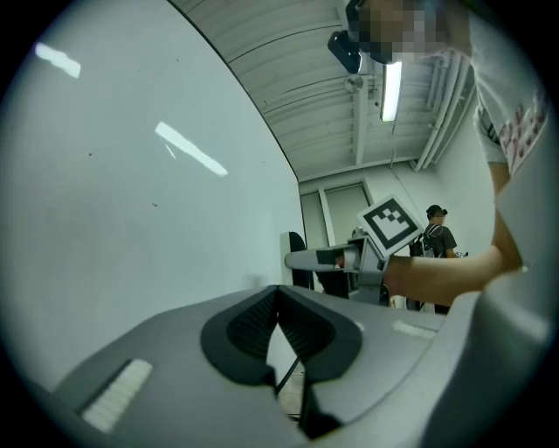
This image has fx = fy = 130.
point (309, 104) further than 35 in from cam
Yes
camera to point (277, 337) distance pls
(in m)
Approximately 0.25 m
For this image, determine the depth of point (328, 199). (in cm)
Approximately 211 cm
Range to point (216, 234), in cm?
Approximately 17 cm
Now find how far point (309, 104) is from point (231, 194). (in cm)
Approximately 166 cm
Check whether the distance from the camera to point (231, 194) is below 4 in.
No
